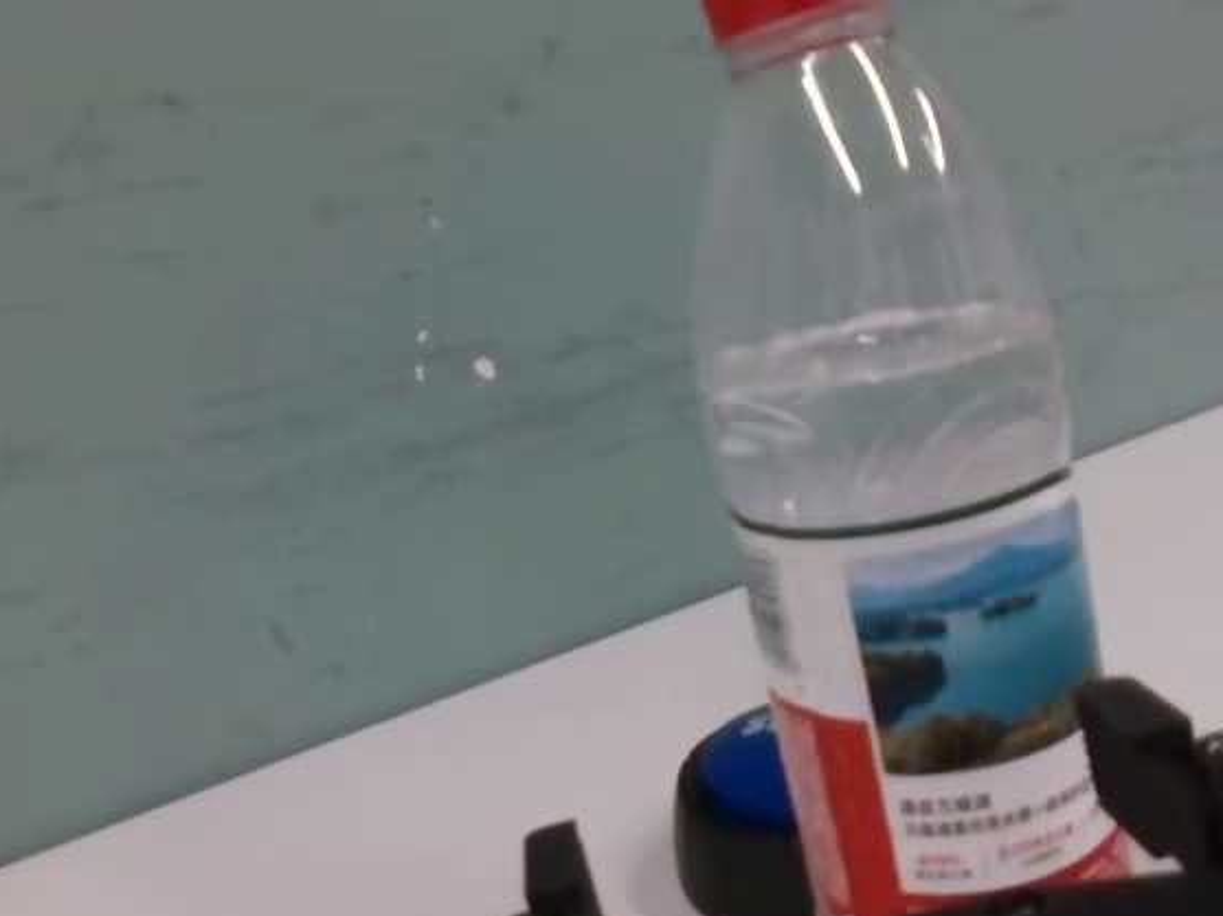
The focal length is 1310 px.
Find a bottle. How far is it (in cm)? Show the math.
Position in the image: (879, 356)
Opposite edges: (721, 475), (1069, 413)
Size in pixels = √((1069 − 721)² + (475 − 413)²) = 353 px
Actual size ≈ 5.8 cm
Distance from the camera = focal length × actual size ÷ size in pixels = 1310 × 5.8 ÷ 353 = 21.5 cm
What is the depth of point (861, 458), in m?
0.22
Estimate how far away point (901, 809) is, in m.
0.24
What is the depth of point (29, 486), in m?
0.46
